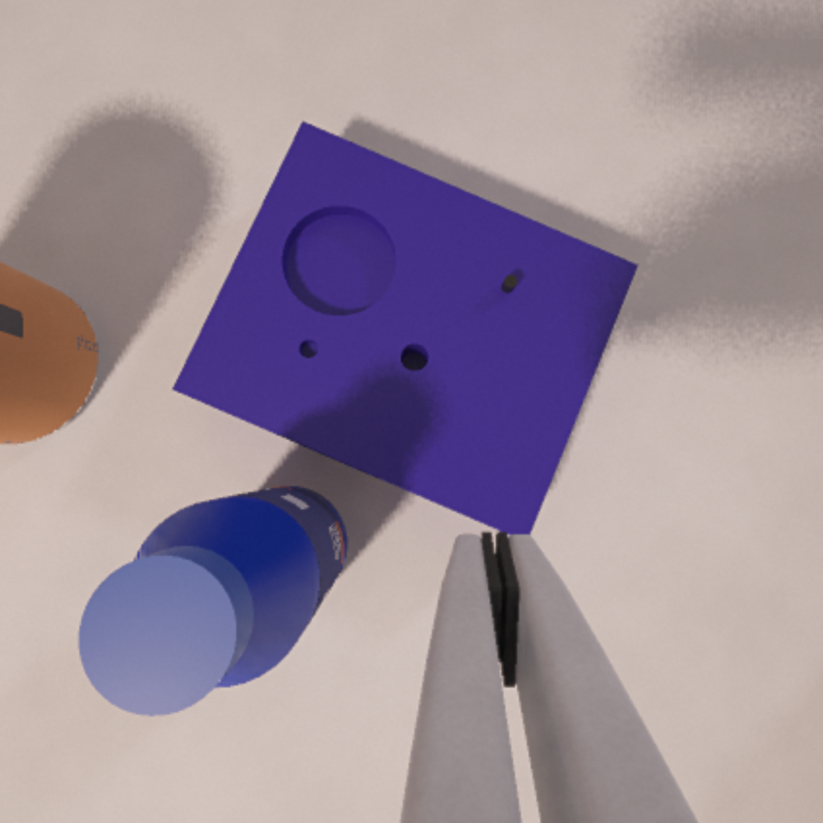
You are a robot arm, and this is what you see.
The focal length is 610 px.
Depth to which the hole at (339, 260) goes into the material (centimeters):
0.8 cm
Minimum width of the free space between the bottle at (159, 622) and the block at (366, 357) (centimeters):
1.6 cm
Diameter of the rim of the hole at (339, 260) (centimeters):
4.1 cm
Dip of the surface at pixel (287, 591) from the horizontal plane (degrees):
67 deg
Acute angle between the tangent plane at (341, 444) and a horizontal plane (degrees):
0 deg
